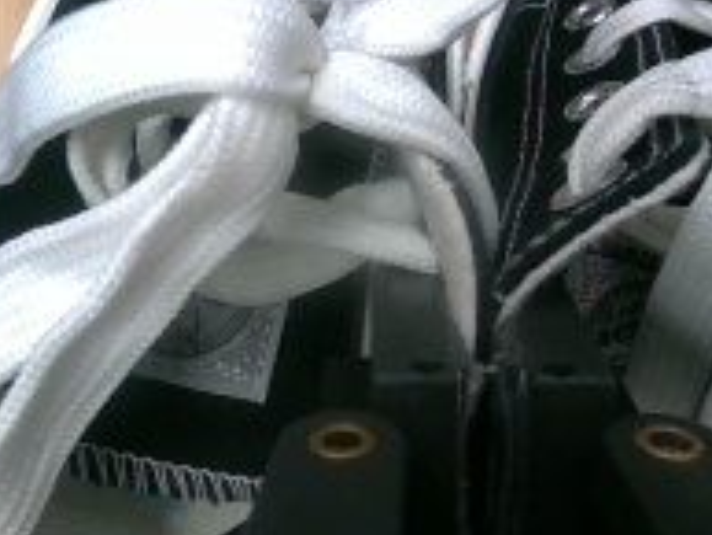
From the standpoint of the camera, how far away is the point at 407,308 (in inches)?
3.75

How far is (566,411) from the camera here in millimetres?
77

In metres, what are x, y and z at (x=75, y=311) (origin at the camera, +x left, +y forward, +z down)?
(0.029, 0.084, 0.005)

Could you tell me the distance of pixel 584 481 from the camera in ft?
0.254

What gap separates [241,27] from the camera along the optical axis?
0.269 feet

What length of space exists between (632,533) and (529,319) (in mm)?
31

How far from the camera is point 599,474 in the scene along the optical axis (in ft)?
0.235

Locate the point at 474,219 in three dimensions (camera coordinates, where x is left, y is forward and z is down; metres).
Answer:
(-0.014, 0.096, -0.006)

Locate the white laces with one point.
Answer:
[204, 116]

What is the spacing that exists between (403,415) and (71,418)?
37 mm

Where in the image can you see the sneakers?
(411, 208)

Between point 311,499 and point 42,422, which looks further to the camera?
point 42,422

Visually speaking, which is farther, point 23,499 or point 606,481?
point 23,499

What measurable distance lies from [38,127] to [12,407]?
0.030 metres

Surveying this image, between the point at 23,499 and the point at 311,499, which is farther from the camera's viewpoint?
the point at 23,499

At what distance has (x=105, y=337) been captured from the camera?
3.38 inches

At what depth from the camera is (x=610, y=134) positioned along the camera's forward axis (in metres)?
0.101

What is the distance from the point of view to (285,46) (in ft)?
0.273

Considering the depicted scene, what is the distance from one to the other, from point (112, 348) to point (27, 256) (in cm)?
1.3
